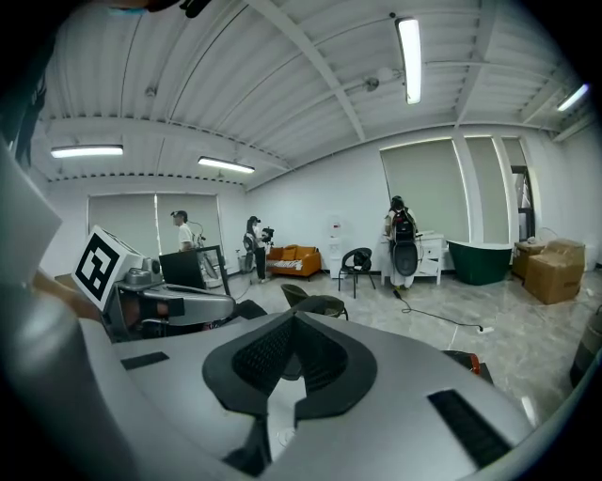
camera-nearest of the surface at 420,319 and the surface at 222,227 = The surface at 420,319.
distance between the surface at 340,214 and the surface at 420,319 = 2.35 metres.
range the surface at 319,246 to the surface at 289,124 = 2.54 metres.
distance the surface at 222,227 to the surface at 293,177 = 2.51 metres.
the surface at 274,185 depth value = 3.85 metres.
distance from camera to the surface at 289,124 = 1.94 metres.
